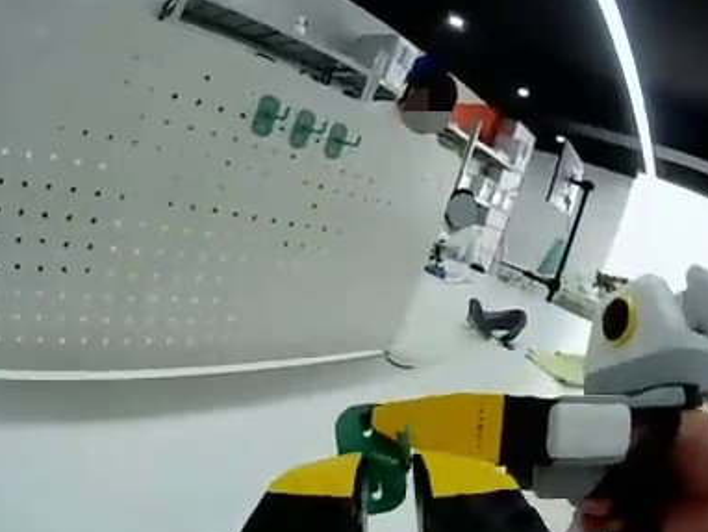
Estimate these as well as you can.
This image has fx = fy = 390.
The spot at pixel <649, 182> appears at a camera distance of 419 centimeters.
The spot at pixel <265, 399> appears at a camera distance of 45 centimeters.
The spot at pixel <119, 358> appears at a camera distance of 37 centimeters.
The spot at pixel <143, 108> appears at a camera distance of 30 centimeters.
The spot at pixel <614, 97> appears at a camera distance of 328 centimeters.
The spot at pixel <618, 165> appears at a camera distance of 449 centimeters.
